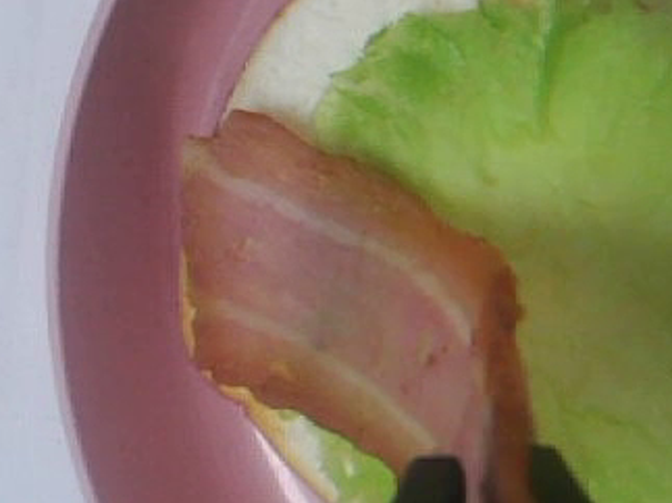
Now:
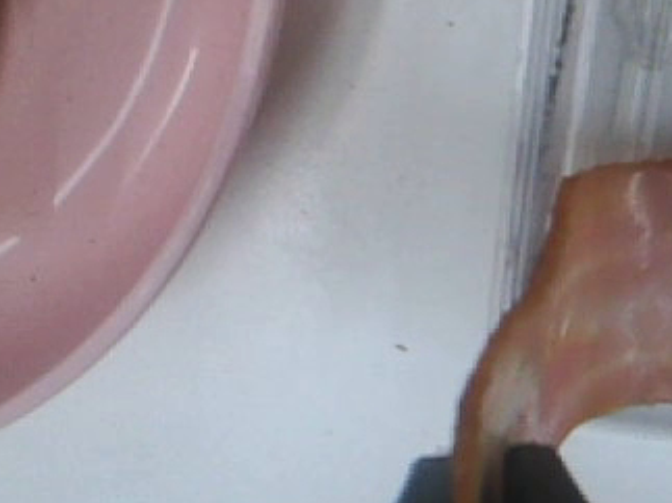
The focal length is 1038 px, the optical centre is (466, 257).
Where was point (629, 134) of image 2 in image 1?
out of view
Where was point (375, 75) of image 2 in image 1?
out of view
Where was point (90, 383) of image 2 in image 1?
out of view
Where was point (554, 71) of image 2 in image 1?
out of view
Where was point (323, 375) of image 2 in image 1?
out of view
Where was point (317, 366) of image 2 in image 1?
out of view
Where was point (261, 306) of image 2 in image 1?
out of view
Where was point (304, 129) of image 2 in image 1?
out of view
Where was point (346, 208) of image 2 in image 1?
out of view
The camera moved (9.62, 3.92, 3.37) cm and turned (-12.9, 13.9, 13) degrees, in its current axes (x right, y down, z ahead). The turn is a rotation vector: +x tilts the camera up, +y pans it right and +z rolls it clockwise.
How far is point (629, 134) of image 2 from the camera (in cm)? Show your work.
In image 1: out of view, so can't triangulate
Estimated depth ≈ 15.7 cm
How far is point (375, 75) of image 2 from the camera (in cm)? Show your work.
In image 1: out of view, so can't triangulate
Estimated depth ≈ 15.5 cm
